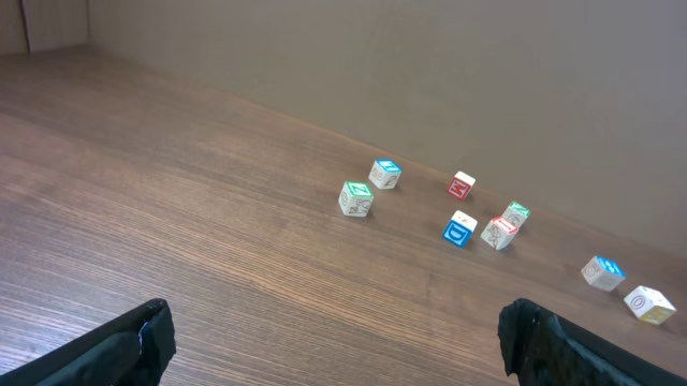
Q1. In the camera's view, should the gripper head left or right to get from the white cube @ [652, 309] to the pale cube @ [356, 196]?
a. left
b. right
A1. a

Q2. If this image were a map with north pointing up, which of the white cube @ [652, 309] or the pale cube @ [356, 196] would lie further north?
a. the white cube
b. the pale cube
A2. b

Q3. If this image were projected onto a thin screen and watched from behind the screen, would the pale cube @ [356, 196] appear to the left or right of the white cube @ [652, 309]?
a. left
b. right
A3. b

